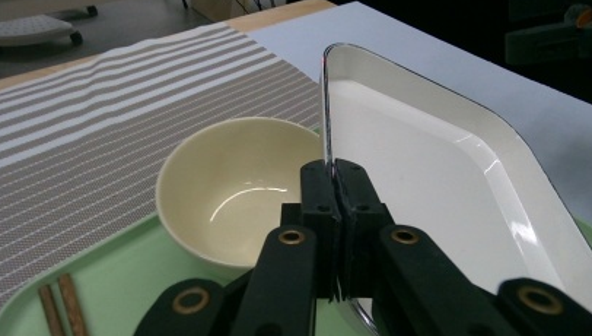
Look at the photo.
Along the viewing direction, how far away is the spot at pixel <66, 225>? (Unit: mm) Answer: About 245 millimetres from the camera.
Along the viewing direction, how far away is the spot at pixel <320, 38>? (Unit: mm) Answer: About 487 millimetres from the camera.
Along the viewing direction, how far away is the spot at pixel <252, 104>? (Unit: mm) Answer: About 365 millimetres from the camera.
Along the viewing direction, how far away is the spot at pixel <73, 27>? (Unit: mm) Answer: About 1520 millimetres from the camera.
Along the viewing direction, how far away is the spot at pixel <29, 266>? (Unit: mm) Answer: About 223 millimetres from the camera.
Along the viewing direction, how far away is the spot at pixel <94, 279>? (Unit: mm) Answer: About 218 millimetres from the camera.
